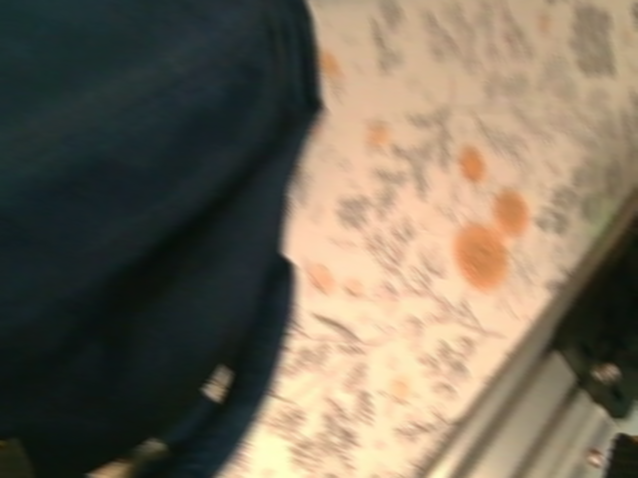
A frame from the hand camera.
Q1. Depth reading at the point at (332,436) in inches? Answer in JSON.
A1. {"estimate_in": 10.5}

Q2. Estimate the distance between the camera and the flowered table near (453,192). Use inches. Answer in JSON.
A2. {"estimate_in": 13.4}

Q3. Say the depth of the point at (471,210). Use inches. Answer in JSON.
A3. {"estimate_in": 13.5}

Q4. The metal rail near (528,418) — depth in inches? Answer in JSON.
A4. {"estimate_in": 12.8}

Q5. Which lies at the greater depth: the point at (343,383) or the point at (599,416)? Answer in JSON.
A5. {"estimate": "point at (599,416)"}

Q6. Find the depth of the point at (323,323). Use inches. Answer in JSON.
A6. {"estimate_in": 11.0}

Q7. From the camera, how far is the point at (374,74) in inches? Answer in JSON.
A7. {"estimate_in": 13.0}

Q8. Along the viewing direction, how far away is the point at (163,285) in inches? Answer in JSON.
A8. {"estimate_in": 7.2}

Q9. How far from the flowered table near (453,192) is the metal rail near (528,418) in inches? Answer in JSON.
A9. {"estimate_in": 5.3}

